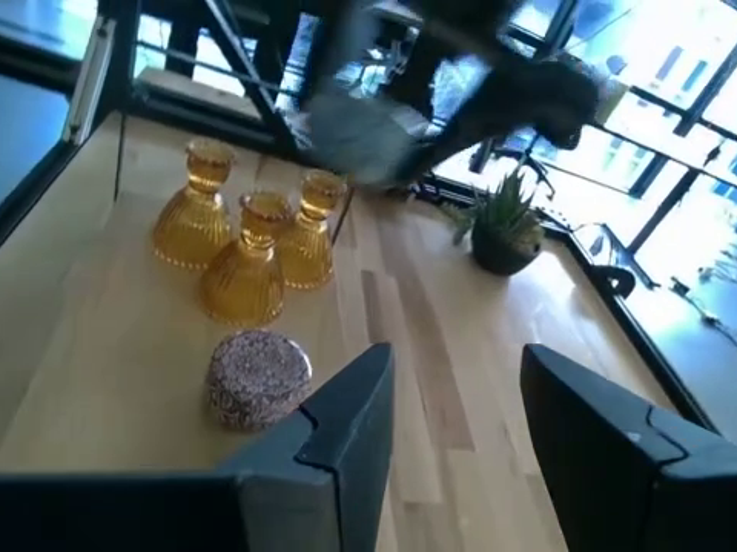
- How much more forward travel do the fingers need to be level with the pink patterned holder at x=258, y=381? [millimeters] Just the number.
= 160
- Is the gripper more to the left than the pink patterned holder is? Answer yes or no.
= no
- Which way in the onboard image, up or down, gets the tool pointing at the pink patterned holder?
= down
